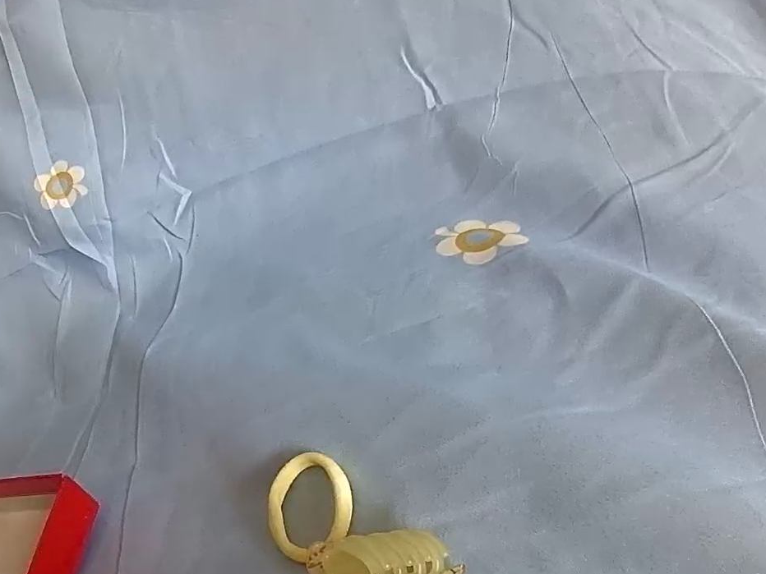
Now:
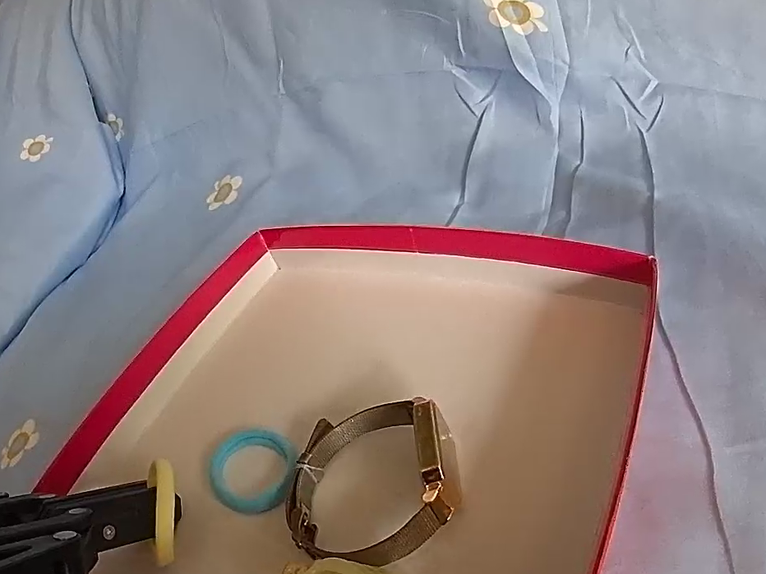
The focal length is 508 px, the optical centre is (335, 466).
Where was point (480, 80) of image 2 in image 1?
[56, 263]
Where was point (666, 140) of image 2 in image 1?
[201, 256]
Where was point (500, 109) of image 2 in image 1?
[74, 285]
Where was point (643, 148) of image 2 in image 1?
[179, 276]
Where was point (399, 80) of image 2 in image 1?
[7, 284]
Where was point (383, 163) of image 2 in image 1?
[12, 367]
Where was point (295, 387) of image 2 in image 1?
out of view
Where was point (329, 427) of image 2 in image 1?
out of view
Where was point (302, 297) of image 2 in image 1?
out of view
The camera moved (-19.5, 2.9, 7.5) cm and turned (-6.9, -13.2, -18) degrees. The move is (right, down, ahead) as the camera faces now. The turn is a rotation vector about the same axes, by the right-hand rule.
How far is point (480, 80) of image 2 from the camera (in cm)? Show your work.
Same point in image 1: (56, 263)
Lens distortion: too large to triangulate
Estimated depth ≈ 29.5 cm
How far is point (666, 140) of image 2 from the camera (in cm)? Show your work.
Same point in image 1: (201, 256)
Lens distortion: too large to triangulate
Estimated depth ≈ 23.9 cm
